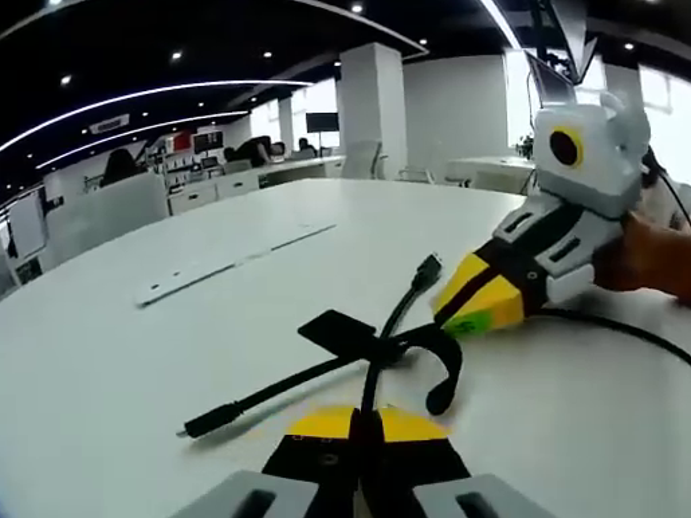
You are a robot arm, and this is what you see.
### How distant is the spot at [565, 188] from the spot at [536, 290] in metres?
0.080m

### From the camera's point of view, which is nearer: the spot at [536, 290] or the spot at [395, 125]?
the spot at [536, 290]

### Of the spot at [577, 281] and the spot at [385, 133], which lies nearer to the camera?
the spot at [577, 281]

### What distance is the spot at [260, 114] from the camera at in metres?
5.951m

### Of the two, the spot at [124, 246] and the spot at [565, 188], which is closest to the camera?
the spot at [565, 188]

### Now find how far the spot at [577, 281] is from the spot at [395, 125]. Answer in metres.
4.595m

